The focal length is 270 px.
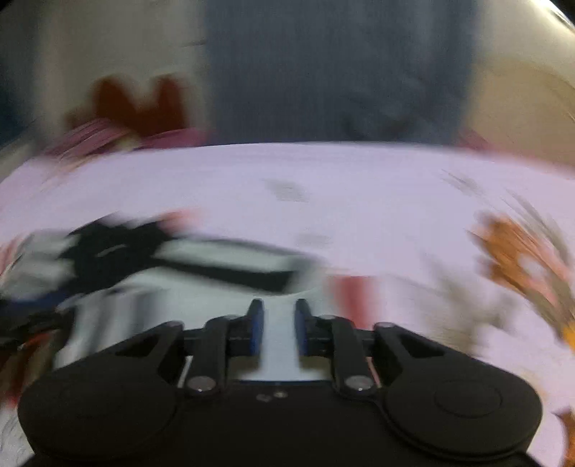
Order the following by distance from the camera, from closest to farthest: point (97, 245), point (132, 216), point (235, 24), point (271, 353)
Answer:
point (271, 353), point (97, 245), point (132, 216), point (235, 24)

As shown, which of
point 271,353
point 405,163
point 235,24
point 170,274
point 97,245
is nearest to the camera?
point 271,353

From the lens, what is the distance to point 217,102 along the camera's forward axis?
1332mm

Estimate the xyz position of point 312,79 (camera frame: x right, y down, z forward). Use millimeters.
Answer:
(149, -832, 1160)

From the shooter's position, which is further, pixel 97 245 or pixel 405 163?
pixel 405 163

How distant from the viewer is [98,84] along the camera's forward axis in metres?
1.366

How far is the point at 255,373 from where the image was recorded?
0.129 meters

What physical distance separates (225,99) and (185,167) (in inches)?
46.54

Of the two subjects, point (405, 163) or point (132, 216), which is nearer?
point (132, 216)

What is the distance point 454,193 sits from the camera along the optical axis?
26.2 cm

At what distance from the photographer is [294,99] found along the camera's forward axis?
125.0cm

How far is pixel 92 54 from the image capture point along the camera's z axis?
1.219 metres

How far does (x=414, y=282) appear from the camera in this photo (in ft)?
0.589

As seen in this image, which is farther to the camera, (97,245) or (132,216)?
(132,216)

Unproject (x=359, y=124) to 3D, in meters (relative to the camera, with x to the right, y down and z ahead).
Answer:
(0.396, -0.613, 1.233)

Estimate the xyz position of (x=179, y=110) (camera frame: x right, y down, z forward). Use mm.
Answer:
(-641, -834, 1424)

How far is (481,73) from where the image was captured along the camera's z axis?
2.923 feet

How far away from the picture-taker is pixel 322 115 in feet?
4.167

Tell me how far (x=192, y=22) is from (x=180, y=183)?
1496mm

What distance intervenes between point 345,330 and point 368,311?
0.262 feet

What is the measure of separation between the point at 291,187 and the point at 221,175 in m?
0.101

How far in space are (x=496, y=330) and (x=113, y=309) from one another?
280mm

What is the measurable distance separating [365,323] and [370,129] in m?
1.293
